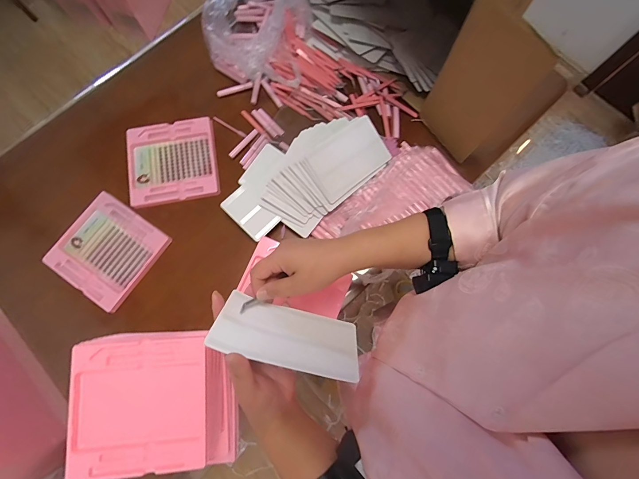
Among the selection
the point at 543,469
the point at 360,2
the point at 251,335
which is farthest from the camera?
the point at 360,2

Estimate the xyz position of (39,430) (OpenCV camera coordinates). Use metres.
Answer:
(-0.835, 0.568, 0.980)

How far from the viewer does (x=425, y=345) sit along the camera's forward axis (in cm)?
33.3

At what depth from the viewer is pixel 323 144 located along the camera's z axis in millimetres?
678

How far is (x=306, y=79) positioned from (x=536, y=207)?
0.624 metres

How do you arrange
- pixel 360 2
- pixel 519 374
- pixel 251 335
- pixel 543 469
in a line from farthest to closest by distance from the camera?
pixel 360 2 > pixel 251 335 > pixel 519 374 > pixel 543 469

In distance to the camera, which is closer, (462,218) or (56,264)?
(462,218)

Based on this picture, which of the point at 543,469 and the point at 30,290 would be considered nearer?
the point at 543,469

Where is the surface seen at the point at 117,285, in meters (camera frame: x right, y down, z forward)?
(-0.424, 0.097, 0.689)

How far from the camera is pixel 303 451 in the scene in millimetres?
375

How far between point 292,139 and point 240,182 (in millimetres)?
155

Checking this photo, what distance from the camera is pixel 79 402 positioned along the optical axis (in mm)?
481

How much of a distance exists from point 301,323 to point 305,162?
346 millimetres

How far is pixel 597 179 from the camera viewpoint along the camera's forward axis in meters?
0.263

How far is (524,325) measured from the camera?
24.4cm

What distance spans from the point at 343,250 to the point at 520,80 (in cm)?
47.5

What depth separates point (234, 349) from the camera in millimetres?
360

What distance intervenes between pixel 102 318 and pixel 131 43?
6.003 ft

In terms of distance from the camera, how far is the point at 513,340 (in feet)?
0.812

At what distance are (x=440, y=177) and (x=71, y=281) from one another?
0.794m

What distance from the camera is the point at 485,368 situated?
26.0 centimetres

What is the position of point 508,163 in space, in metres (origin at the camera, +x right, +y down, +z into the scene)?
(0.917, -0.368, 1.592)
